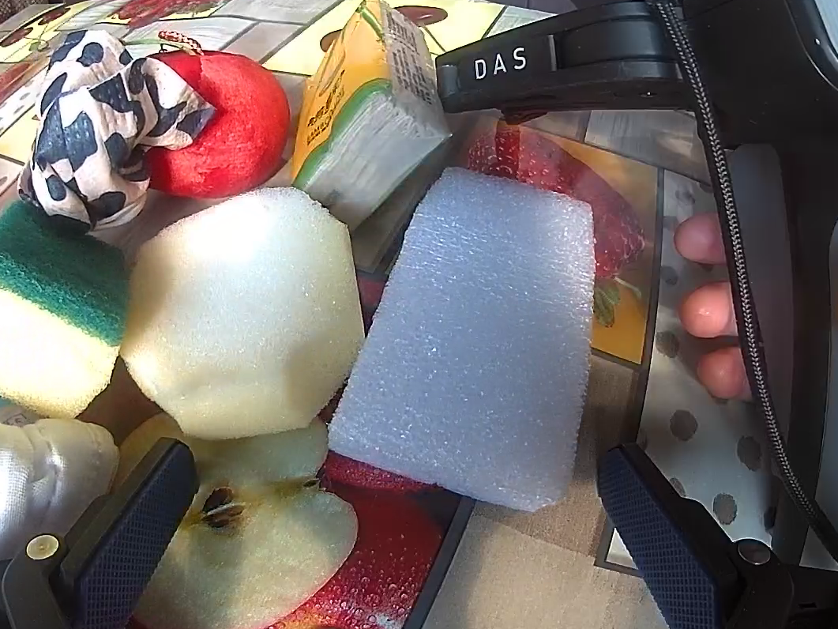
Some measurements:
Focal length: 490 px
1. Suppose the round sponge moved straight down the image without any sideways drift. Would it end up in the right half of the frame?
no
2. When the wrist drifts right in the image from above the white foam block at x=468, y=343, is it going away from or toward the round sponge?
away from
